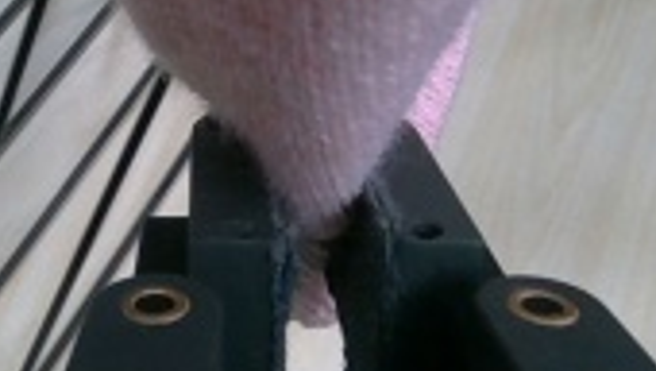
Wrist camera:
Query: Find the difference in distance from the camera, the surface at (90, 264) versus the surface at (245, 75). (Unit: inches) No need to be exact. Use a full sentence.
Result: The difference in camera distance, the surface at (90, 264) minus the surface at (245, 75), is 9 inches.
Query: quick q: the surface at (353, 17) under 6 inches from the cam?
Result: Yes
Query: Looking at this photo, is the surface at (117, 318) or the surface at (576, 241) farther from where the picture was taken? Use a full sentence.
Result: Of the two, the surface at (117, 318) and the surface at (576, 241), the farther is the surface at (576, 241).
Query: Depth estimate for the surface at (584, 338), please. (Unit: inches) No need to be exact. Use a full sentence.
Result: The surface at (584, 338) lies at roughly 3 inches from the camera.
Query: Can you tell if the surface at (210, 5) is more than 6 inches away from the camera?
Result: No
